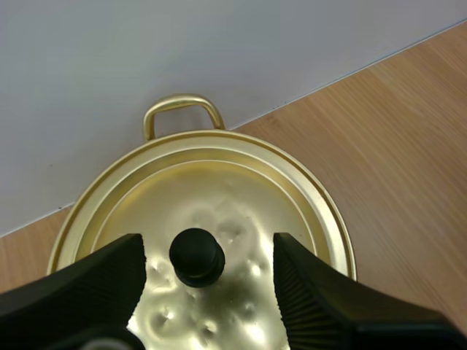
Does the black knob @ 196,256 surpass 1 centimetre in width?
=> Yes
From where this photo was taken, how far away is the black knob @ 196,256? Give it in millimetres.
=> 137
